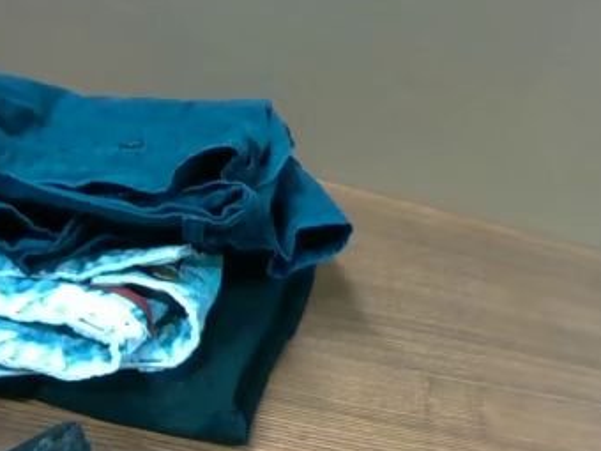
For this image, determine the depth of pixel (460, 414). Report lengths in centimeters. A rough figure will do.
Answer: 35
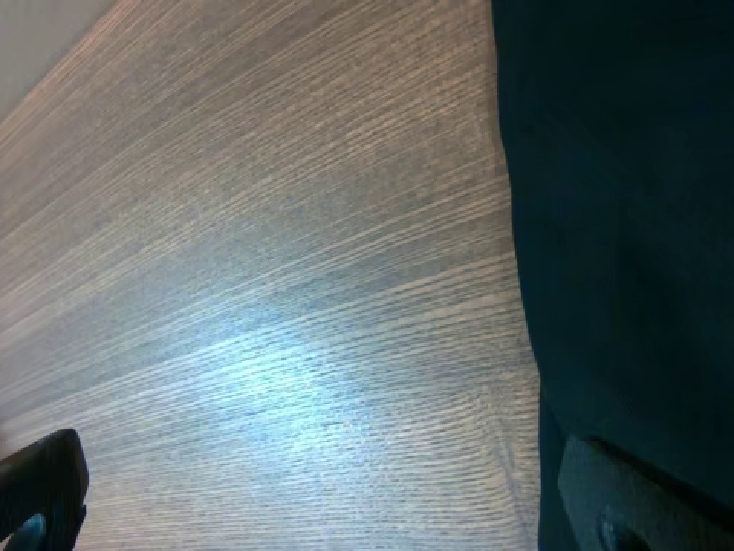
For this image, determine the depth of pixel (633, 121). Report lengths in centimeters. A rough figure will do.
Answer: 16
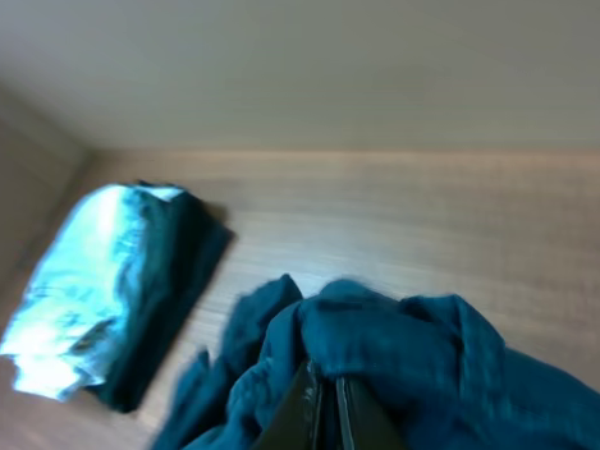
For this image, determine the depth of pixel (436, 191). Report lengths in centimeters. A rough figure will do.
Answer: 42
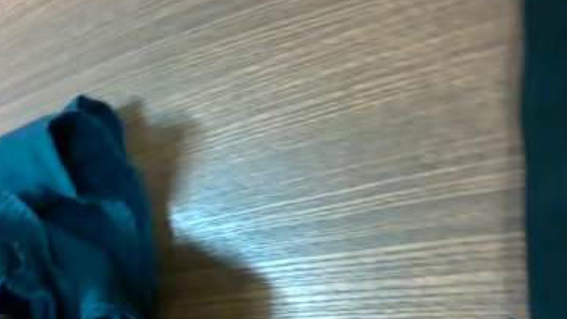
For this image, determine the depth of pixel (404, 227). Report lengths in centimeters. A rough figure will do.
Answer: 20
